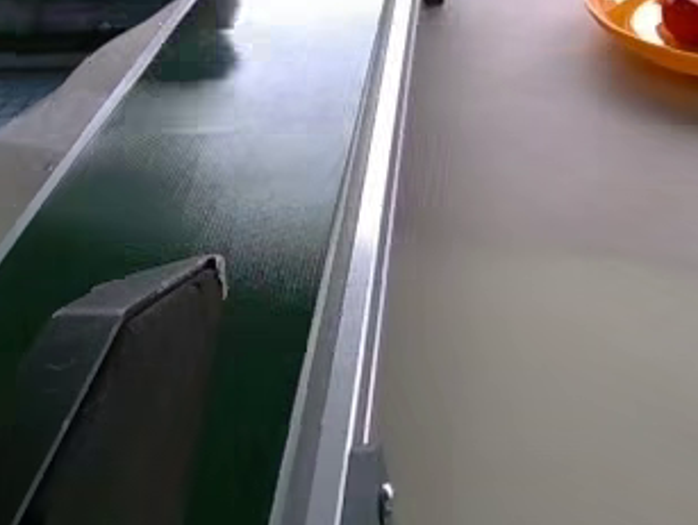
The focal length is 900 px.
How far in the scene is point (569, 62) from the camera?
1.425 ft

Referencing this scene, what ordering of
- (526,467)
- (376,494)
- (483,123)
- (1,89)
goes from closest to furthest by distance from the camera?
(376,494) → (526,467) → (483,123) → (1,89)

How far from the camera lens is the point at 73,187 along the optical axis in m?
0.234

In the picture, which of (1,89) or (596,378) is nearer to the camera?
(596,378)

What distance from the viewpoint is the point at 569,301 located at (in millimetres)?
278

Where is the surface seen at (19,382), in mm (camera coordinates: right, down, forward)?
(-25, 9, 72)

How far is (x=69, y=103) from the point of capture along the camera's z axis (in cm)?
41.3

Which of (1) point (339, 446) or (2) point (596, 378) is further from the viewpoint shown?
(2) point (596, 378)

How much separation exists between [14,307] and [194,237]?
1.55 inches

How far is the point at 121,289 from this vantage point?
0.088m

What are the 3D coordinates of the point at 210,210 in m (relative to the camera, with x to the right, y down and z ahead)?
(-0.032, -0.012, 0.214)

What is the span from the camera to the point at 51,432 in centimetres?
6.7

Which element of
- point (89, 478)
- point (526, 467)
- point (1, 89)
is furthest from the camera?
point (1, 89)

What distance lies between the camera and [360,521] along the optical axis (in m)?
0.140

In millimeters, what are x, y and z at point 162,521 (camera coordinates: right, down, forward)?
(-17, 23, 84)

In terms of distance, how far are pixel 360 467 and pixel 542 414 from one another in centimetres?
10.4

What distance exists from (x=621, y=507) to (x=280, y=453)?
10.1cm

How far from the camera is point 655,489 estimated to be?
213 millimetres

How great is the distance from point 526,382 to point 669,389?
40 mm

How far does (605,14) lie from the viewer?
1.461 ft

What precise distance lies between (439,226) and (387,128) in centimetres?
8.8

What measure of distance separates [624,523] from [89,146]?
0.555ft

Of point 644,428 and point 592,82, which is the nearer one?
point 644,428
